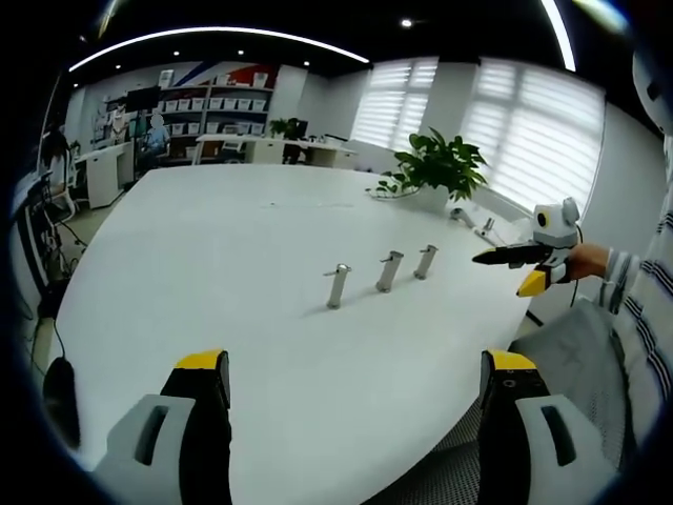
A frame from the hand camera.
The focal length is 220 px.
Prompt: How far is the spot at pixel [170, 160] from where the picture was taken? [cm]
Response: 314.4 centimeters

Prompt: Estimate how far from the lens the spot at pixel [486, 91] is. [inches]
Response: 67.5 inches

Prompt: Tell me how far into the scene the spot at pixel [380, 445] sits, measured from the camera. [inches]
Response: 5.7 inches

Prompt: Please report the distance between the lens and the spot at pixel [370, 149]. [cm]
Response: 351.2 centimeters

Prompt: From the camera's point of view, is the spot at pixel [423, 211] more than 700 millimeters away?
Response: yes

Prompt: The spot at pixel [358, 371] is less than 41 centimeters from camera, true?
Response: yes

